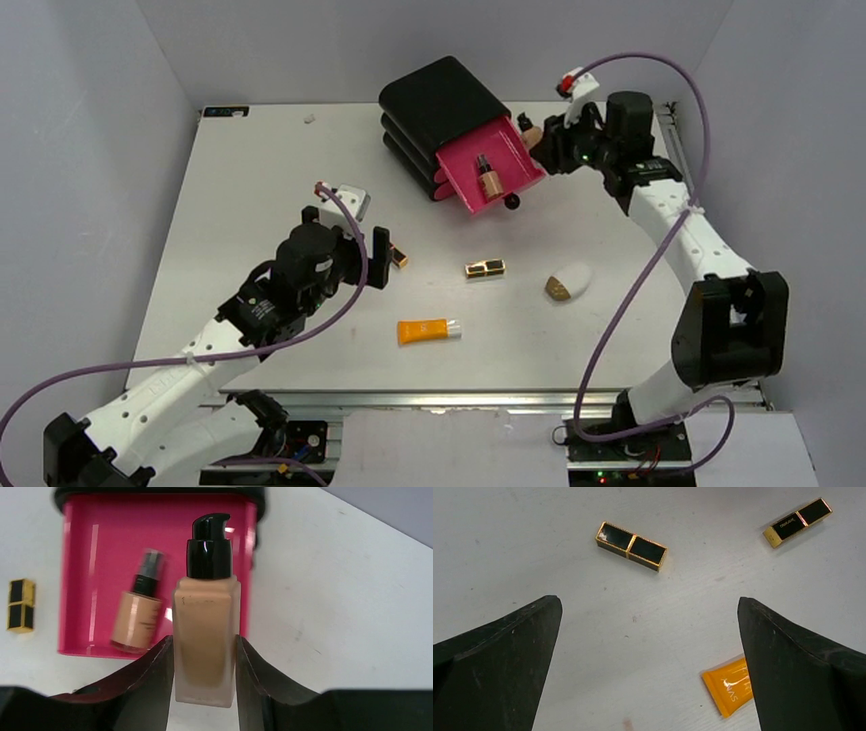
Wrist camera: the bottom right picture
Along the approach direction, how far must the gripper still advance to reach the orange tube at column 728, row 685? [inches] roughly 1.2 inches
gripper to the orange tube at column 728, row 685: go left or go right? right
